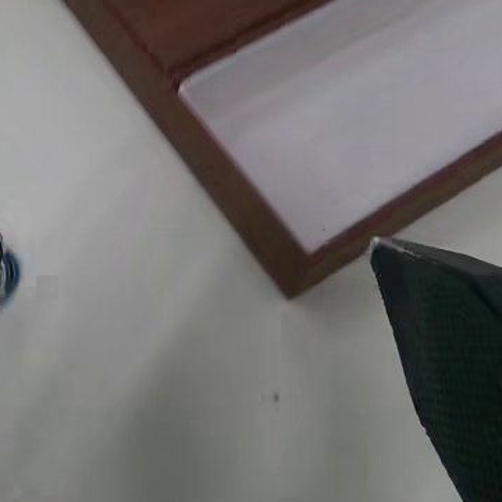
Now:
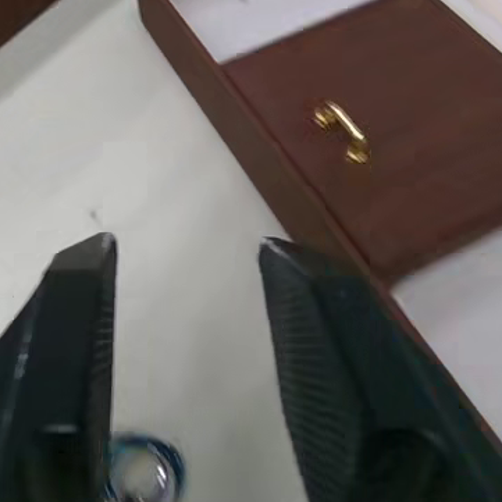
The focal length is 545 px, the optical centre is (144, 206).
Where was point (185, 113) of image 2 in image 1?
out of view
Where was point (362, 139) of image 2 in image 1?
out of view
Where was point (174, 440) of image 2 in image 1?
[14, 244]
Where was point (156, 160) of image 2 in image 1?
[2, 27]
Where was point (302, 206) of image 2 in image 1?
[112, 34]
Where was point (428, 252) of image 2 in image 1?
[210, 51]
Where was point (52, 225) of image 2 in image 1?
out of view
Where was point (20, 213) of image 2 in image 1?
out of view
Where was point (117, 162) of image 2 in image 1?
out of view
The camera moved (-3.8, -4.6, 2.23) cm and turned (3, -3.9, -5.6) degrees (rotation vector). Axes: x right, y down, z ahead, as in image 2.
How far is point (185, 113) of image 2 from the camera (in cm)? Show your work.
Match in image 1: out of view, so can't triangulate
Depth ≈ 20.2 cm
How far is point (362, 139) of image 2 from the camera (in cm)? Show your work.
Match in image 1: out of view, so can't triangulate
Depth ≈ 15.0 cm
